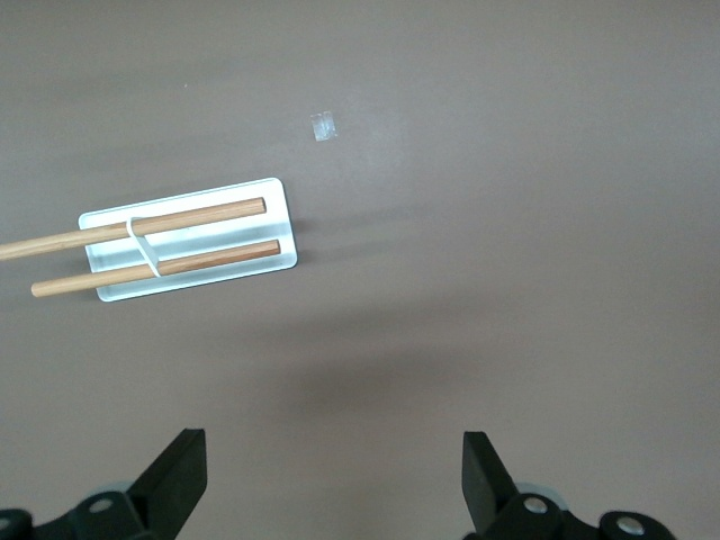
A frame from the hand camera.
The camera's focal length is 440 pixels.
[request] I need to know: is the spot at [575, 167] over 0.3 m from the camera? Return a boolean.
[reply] True
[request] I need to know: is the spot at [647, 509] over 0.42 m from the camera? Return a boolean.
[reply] True
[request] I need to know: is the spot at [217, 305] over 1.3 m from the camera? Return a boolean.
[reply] False
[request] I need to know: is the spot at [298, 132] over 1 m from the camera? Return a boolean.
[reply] False
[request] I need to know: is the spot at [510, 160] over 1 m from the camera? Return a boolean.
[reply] False
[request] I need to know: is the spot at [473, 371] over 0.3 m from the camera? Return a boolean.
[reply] True
